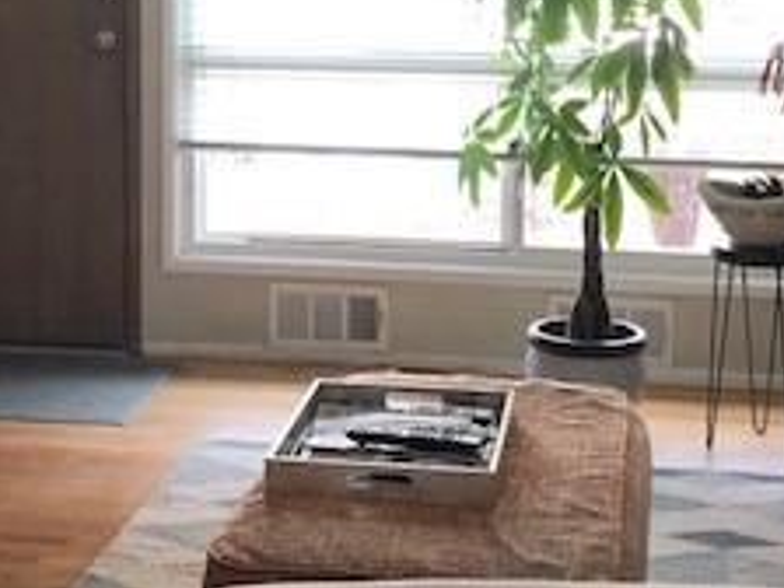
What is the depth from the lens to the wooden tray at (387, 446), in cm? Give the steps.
Edge pixels: (279, 434), (507, 443)
Real size across the line of sight ~ 35.8 cm
Size in pixels = sqrt((507 - 279)**2 + (443 - 434)**2) = 228 px
Focal length ~ 1830 px
Depth = focal length * real size / size in pixels = 1830 * 35.8 / 228 = 287.3 cm
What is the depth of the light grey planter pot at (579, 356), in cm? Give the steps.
Edge pixels: (525, 337), (647, 361)
Real size across the line of sight ~ 30.9 cm
Size in pixels = sqrt((647 - 525)**2 + (361 - 337)**2) = 124 px
Depth = focal length * real size / size in pixels = 1830 * 30.9 / 124 = 456.0 cm
